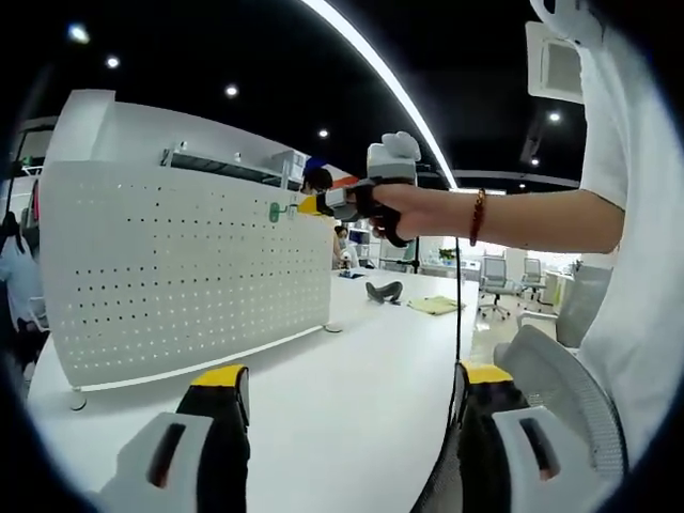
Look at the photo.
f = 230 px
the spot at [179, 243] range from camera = 0.3 m
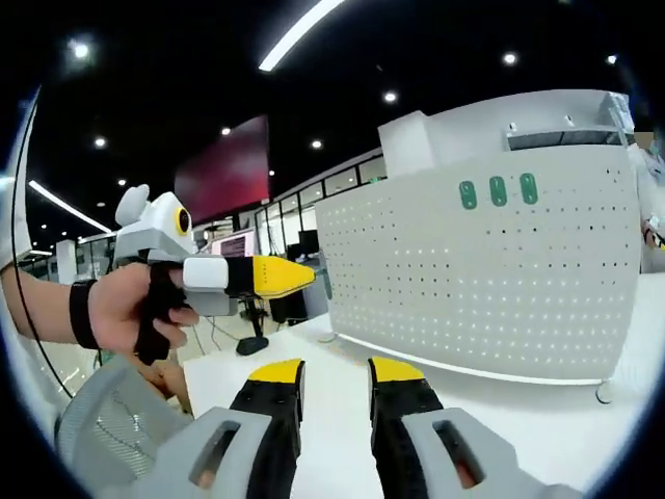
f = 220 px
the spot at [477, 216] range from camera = 0.3 m
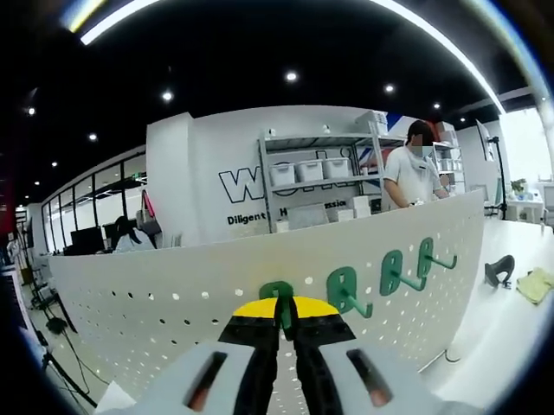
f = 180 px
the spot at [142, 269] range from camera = 0.1 m
